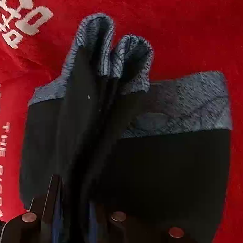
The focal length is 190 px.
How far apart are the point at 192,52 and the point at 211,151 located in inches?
5.07

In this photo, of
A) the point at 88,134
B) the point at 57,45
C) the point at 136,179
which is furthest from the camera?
the point at 57,45

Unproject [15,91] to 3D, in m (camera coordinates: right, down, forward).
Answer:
(-0.293, -0.090, 0.473)

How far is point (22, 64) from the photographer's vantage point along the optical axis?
361 millimetres

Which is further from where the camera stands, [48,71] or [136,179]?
[48,71]

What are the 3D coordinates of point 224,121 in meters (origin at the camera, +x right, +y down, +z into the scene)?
(0.093, -0.001, 0.151)

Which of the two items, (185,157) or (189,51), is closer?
(185,157)

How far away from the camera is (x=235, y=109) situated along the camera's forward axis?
0.18m

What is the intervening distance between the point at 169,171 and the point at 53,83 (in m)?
0.18

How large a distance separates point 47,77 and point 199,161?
37.6 centimetres

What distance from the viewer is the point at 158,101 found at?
0.17 meters

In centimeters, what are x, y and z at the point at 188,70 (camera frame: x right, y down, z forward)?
(8.4, -6.2, 21.8)

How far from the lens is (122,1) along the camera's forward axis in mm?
184

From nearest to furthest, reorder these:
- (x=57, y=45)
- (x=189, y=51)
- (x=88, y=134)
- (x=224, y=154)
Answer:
(x=88, y=134)
(x=224, y=154)
(x=189, y=51)
(x=57, y=45)

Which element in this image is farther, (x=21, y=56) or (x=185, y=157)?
(x=21, y=56)

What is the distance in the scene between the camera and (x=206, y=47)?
210mm

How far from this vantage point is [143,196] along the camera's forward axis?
0.16 meters

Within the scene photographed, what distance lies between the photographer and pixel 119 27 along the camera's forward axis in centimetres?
22.7

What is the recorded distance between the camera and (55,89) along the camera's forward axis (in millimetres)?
235

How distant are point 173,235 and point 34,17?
280 millimetres

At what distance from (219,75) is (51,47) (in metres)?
0.26

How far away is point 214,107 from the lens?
15.6 centimetres

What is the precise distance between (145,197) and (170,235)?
0.324 feet
